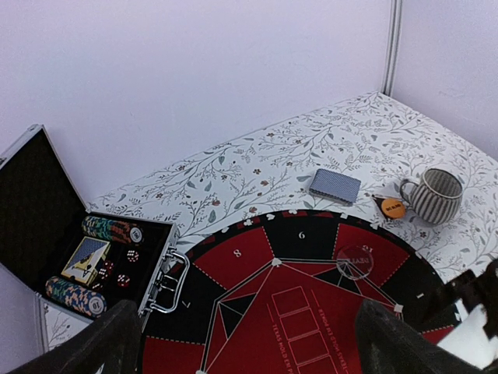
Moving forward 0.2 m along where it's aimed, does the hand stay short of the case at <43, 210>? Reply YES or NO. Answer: YES
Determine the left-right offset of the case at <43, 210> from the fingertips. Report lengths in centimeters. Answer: left 34.7
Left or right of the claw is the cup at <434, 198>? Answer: right
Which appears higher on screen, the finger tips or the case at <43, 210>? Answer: the case at <43, 210>
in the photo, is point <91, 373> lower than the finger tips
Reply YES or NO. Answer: YES
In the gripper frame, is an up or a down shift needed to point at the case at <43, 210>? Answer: down
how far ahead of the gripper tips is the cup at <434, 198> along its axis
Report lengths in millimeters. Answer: 273
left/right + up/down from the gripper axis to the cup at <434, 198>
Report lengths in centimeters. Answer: right 32.5 / down 9.9
